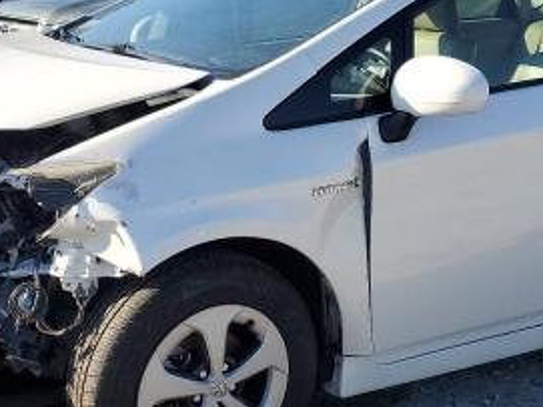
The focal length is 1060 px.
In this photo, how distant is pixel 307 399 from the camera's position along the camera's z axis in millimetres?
3365

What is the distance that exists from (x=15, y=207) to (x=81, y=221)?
0.36 metres

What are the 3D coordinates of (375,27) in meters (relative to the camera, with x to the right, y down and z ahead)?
(0.33, -0.57, 3.39)

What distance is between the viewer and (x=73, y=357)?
3.07 m

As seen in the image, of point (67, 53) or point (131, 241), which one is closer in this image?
point (131, 241)

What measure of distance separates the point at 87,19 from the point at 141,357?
208 cm

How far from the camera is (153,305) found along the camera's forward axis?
2993 millimetres

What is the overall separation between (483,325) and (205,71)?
129 cm

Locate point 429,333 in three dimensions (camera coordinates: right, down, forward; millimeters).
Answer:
(529, 436, 3515)

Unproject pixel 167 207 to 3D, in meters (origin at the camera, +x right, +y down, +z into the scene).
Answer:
(-0.29, 0.01, 3.00)

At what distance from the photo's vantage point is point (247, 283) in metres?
3.13

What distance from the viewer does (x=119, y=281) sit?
3082mm

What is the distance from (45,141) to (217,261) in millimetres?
659

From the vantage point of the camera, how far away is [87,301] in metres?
3.06

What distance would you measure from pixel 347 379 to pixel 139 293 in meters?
0.81

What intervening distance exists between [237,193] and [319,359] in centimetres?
72

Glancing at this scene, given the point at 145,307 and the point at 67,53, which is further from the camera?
the point at 67,53

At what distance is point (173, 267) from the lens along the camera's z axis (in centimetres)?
305

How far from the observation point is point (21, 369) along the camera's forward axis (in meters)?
3.12

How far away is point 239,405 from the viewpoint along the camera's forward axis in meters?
3.23

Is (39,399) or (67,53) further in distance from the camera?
(67,53)
